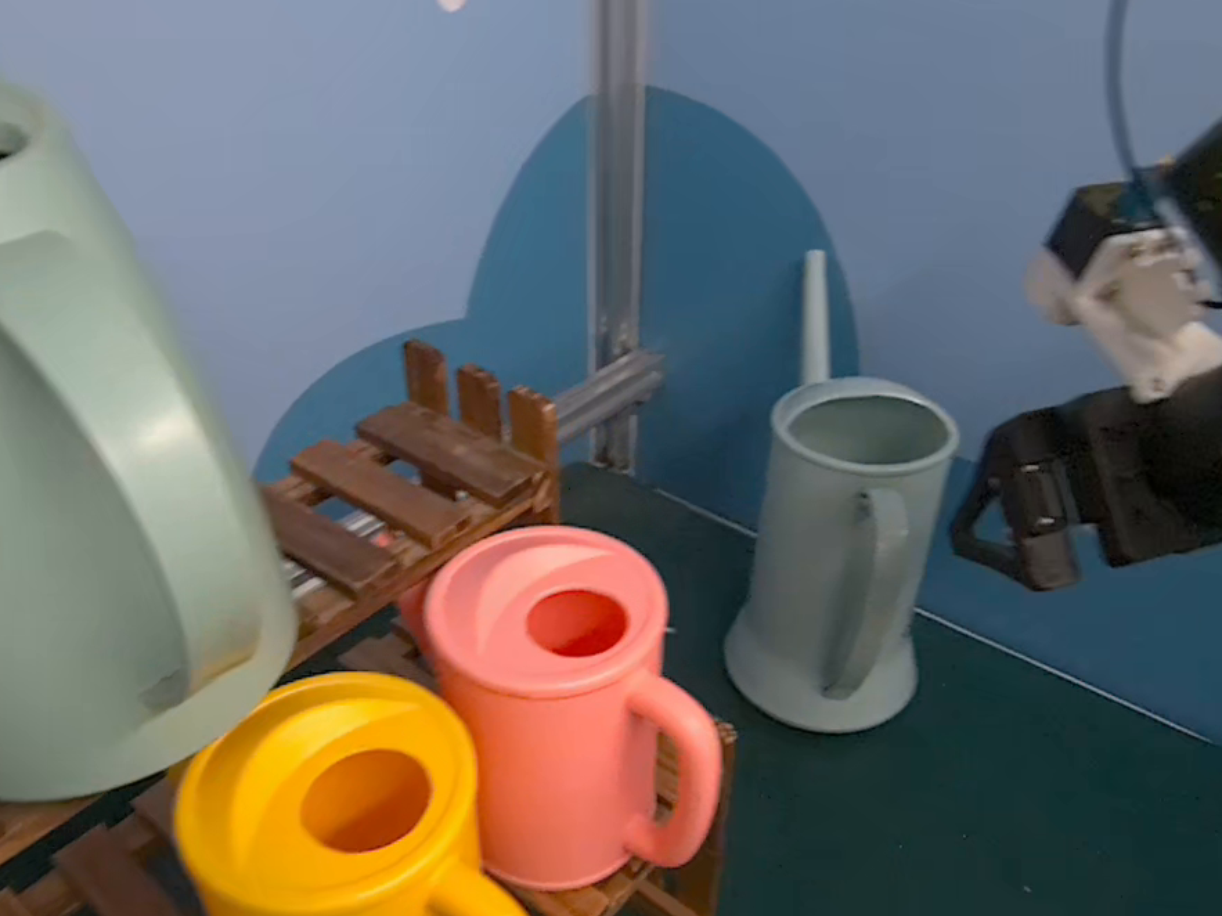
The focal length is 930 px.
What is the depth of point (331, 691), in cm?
31.0
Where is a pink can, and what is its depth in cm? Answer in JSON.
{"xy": [544, 615], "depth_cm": 35.6}
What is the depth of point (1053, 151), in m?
0.582
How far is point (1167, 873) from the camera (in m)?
0.576
